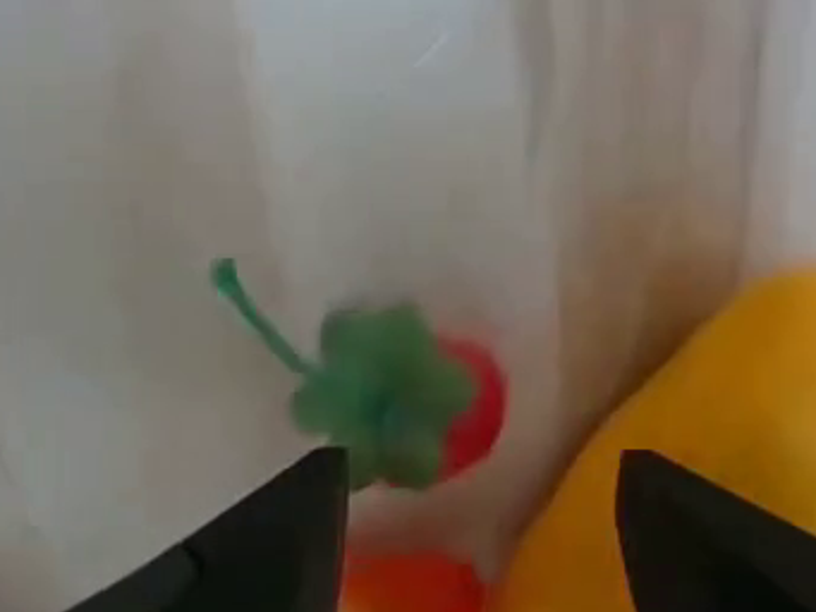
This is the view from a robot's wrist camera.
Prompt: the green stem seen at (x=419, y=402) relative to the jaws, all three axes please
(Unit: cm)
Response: Left by 0.9 centimetres, up by 0.8 centimetres, forward by 0.9 centimetres

